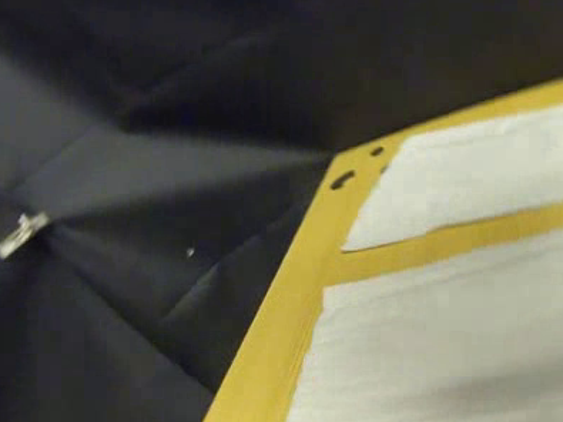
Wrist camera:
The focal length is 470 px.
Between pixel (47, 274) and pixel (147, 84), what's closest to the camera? pixel (147, 84)
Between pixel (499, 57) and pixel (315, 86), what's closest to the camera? pixel (499, 57)
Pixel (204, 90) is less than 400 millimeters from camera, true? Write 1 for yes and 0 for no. 0
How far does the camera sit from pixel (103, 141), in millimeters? 710 millimeters
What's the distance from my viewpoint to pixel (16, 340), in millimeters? 664 millimeters
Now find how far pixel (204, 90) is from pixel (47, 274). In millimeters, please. 463 millimeters
